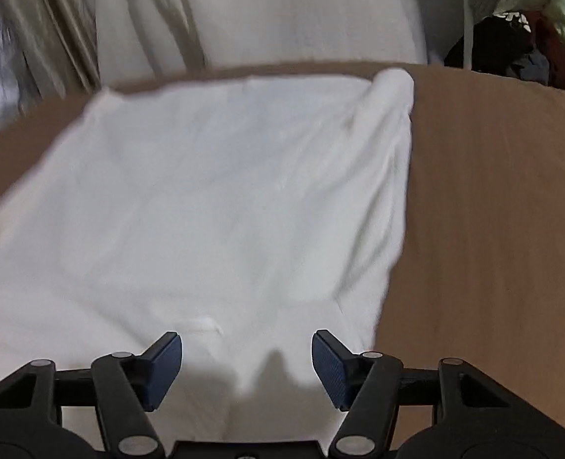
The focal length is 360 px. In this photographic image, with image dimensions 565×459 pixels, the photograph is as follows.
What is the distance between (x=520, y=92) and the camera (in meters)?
0.434

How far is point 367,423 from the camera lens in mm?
63

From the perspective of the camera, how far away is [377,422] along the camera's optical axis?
0.064m

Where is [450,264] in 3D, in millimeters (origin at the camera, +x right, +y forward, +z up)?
(125, 252, -24)

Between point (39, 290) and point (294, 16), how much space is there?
0.728m

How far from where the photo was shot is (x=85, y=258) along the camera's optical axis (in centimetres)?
29.6

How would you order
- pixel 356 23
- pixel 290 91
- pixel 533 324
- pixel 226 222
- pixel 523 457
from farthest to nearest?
pixel 356 23
pixel 290 91
pixel 226 222
pixel 533 324
pixel 523 457

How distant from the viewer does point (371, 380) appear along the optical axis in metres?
0.083

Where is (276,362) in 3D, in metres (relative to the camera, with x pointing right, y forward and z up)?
(-0.003, 0.203, -0.077)

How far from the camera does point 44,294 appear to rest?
0.271m

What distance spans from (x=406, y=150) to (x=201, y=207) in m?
0.209

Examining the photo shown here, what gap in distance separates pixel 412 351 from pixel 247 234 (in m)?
0.151

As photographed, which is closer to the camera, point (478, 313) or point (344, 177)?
point (478, 313)

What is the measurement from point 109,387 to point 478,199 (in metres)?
0.315

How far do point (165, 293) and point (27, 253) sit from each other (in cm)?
19.3

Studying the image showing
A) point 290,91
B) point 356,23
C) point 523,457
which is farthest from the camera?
point 356,23

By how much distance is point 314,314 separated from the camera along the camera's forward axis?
0.735 ft

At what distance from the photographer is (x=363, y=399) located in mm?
73

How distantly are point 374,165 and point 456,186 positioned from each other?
0.261ft

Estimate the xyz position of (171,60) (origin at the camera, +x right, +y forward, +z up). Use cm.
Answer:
(-28.2, 86.8, 45.4)

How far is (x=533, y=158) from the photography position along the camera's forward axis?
325mm

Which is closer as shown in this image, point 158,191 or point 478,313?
point 478,313
